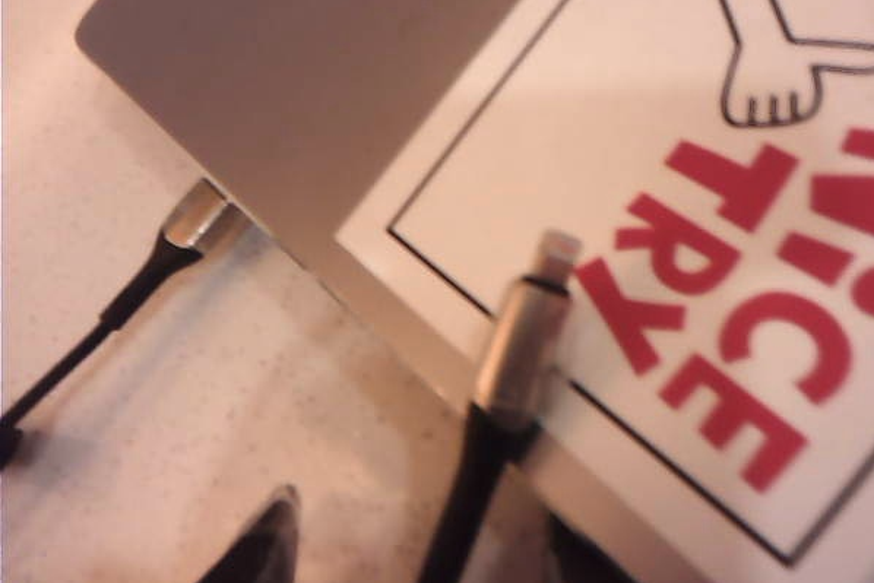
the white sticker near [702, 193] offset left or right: Right: 4.1 centimeters.
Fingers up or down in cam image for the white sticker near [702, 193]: Up.
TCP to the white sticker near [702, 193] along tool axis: 2.3 centimeters.
